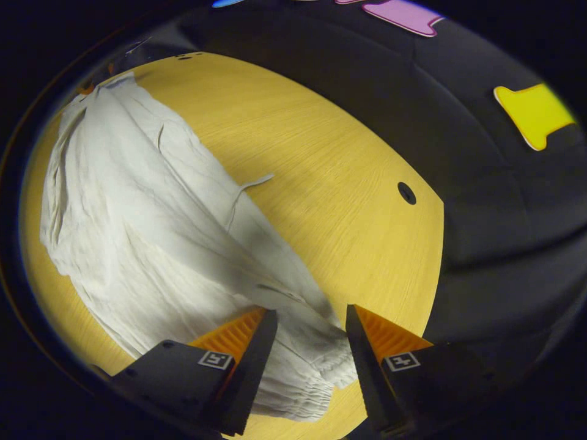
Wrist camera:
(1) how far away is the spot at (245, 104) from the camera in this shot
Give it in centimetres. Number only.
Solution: 28.8
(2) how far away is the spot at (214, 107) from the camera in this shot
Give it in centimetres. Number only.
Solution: 25.9
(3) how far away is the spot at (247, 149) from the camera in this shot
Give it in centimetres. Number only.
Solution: 23.3
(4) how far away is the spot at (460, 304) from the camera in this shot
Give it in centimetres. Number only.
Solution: 31.5
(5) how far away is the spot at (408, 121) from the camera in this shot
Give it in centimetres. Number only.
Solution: 31.8
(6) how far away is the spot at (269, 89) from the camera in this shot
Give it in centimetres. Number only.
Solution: 34.9
